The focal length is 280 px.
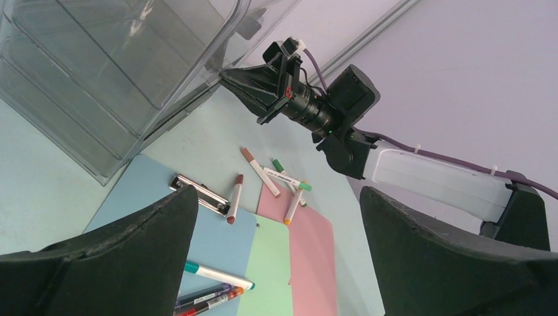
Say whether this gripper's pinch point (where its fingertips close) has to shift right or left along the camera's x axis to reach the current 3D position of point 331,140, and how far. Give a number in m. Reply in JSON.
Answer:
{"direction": "right", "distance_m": 0.080}

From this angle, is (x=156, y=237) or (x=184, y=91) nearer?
(x=156, y=237)

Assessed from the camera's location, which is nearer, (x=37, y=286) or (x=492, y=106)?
(x=37, y=286)

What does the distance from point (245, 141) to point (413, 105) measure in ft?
1.628

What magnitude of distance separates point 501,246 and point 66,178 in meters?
0.397

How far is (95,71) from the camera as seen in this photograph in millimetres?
263

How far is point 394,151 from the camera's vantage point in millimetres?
407

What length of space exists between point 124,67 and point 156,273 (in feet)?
0.714

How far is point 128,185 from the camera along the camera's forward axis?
14.60 inches

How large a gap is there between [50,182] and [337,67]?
2.670 feet

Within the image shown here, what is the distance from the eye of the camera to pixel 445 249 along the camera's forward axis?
7.3 centimetres

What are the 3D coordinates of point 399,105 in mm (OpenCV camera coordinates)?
(342, -156, 808)

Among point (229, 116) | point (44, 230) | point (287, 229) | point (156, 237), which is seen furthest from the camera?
point (229, 116)

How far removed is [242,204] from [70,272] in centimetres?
44.6

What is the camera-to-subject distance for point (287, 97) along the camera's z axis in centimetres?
37.8

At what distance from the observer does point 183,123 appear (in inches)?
19.66

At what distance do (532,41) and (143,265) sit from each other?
34.05 inches

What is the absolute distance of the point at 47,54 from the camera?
269 mm

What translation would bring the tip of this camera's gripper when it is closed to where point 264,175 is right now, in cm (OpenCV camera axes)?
(-3.1, 1.5, 42.1)

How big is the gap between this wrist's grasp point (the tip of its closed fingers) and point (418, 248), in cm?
7.7

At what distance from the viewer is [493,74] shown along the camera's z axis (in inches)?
26.45

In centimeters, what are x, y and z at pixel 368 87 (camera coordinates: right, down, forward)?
(12.7, -10.3, 40.4)

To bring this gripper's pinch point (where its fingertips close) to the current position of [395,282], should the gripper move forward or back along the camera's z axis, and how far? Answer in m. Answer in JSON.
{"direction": "back", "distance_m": 0.044}

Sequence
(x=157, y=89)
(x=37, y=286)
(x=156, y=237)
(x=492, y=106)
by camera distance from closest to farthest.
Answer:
1. (x=37, y=286)
2. (x=156, y=237)
3. (x=157, y=89)
4. (x=492, y=106)

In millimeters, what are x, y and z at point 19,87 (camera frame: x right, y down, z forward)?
(-282, -77, 303)

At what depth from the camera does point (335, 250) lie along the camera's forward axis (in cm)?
63.2
